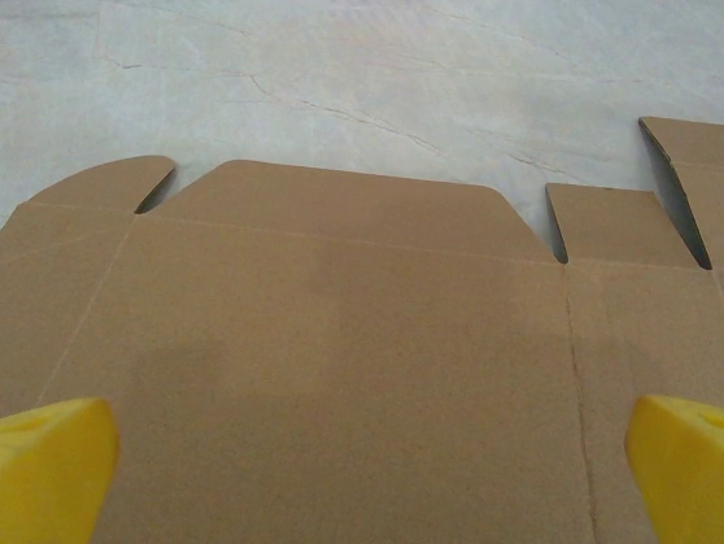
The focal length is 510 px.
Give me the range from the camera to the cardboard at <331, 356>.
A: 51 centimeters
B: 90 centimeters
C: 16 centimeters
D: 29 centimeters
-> C: 16 centimeters
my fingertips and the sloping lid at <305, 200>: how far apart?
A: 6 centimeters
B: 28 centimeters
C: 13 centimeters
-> C: 13 centimeters
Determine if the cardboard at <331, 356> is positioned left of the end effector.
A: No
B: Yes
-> B: Yes
